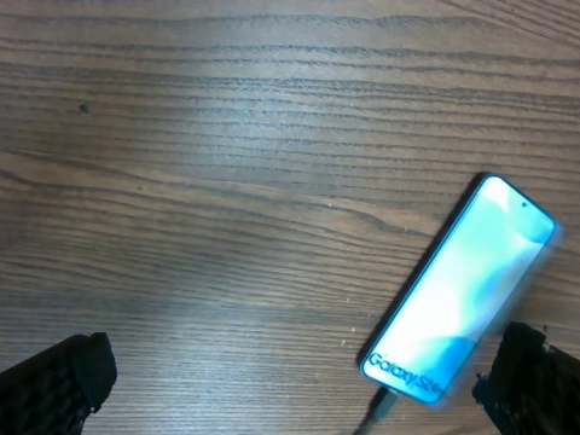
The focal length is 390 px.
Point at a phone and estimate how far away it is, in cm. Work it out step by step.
Location: (491, 243)
Opposite edges: (394, 390), (523, 195)
Span in the image = √((523 - 394)² + (390 - 195)²) = 234 px
True span ≈ 15.7 cm
Distance from the camera = focal length × true span / span in the image = 390 × 15.7 / 234 = 26.2 cm
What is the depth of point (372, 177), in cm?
23.6
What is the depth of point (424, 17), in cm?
22.1
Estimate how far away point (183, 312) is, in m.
0.227
